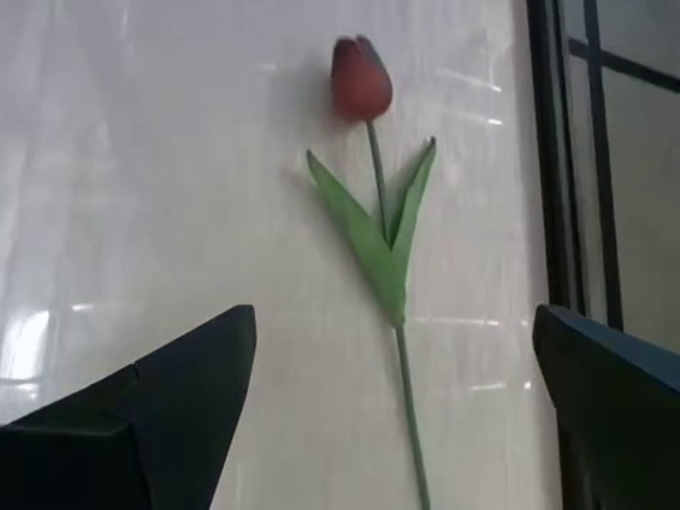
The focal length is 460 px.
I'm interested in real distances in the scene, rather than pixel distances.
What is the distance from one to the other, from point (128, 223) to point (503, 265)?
221 millimetres

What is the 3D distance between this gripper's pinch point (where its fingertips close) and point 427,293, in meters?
0.169

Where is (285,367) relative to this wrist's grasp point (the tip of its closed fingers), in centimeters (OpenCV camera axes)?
(-4.4, 4.0, 13.1)

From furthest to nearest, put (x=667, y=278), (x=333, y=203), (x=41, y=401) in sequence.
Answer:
(x=667, y=278)
(x=333, y=203)
(x=41, y=401)

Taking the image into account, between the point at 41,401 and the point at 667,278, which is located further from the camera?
the point at 667,278

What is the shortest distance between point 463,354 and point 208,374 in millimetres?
224

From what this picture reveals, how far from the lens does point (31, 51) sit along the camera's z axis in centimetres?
21.9

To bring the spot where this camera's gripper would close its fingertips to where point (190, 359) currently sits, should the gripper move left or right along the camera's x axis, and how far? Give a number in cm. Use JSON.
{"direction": "left", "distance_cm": 4.1}

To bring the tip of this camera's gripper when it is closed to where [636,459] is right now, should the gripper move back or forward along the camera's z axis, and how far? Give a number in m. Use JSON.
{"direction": "back", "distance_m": 0.035}

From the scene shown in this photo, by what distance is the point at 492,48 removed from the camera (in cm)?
32.0

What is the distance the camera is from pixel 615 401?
7.8cm

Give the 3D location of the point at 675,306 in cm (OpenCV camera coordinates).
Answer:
(116.3, 18.0, 152.5)

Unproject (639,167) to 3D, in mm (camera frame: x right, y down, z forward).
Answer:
(1058, -308, 1556)

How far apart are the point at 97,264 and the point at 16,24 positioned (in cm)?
11.8

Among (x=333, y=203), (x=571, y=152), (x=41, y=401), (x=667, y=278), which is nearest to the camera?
(x=41, y=401)

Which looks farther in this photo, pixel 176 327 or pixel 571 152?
pixel 571 152

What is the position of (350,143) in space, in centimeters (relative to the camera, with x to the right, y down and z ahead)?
(0.7, -6.6, 27.1)

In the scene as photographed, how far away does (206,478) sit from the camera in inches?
3.15

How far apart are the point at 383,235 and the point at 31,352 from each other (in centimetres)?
17.8

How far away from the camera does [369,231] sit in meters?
0.256

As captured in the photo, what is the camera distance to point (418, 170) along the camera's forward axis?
0.277 meters

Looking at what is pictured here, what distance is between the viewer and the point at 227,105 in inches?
9.76

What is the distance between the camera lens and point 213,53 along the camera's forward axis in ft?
0.818

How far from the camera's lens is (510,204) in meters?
0.305

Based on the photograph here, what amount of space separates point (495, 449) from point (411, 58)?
0.251 metres

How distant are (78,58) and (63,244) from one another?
3.58 inches

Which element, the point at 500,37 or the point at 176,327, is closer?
the point at 176,327
